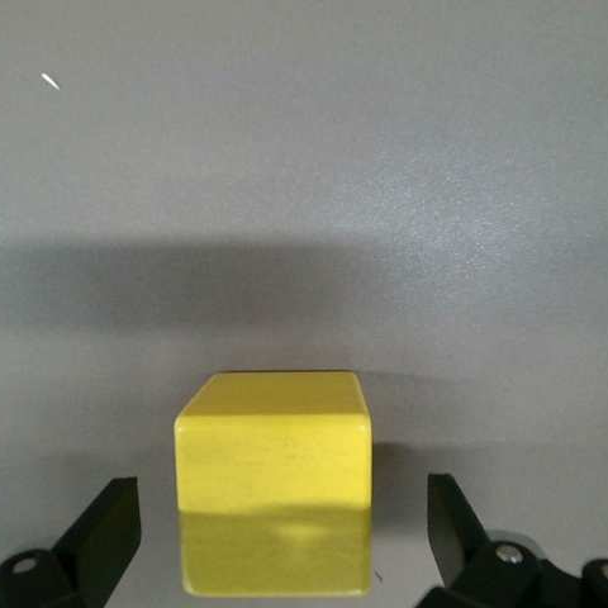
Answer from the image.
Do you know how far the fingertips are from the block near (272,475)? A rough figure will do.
5 centimetres
